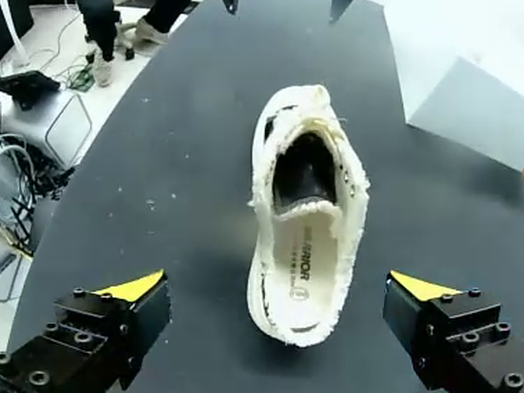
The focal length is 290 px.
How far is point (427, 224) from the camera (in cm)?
32.2
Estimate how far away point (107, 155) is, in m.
0.282
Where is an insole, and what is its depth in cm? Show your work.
Location: (304, 252)
Edges: (276, 268), (334, 275)
Span in pixels = √((334 - 276)² + (275 - 268)²) = 58 px
Physical span ≈ 4.7 cm
Distance = focal length × physical span / span in pixels = 290 × 4.7 / 58 = 23.5 cm
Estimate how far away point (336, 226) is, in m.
0.220
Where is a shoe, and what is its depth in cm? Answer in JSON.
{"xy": [311, 183], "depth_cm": 23.0}
